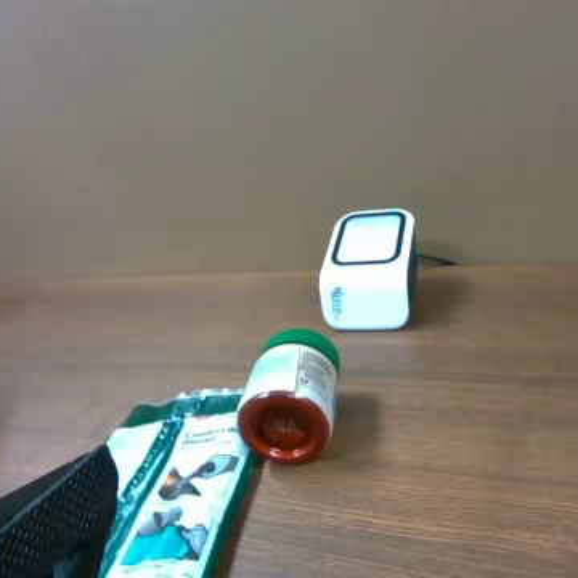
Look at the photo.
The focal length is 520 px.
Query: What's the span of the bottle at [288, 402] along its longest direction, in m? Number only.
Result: 0.095
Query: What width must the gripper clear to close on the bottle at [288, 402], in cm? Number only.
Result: 6.0
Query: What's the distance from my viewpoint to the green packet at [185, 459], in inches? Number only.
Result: 14.2
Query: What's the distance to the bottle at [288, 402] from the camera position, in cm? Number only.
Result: 33.6
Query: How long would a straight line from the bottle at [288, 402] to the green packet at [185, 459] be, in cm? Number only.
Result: 9.1
